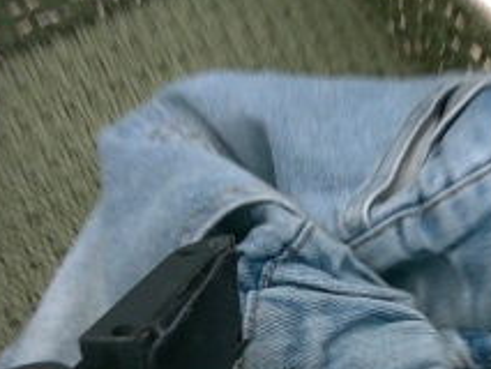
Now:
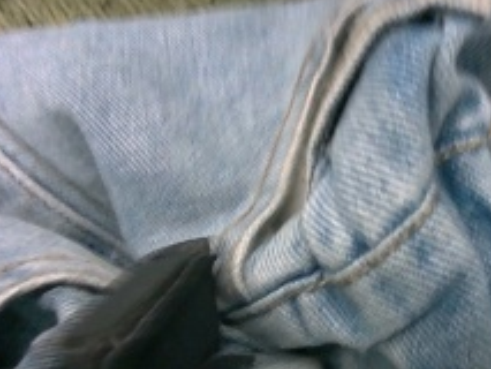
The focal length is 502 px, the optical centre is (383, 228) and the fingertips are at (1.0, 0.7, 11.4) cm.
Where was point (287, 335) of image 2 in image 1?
[389, 250]
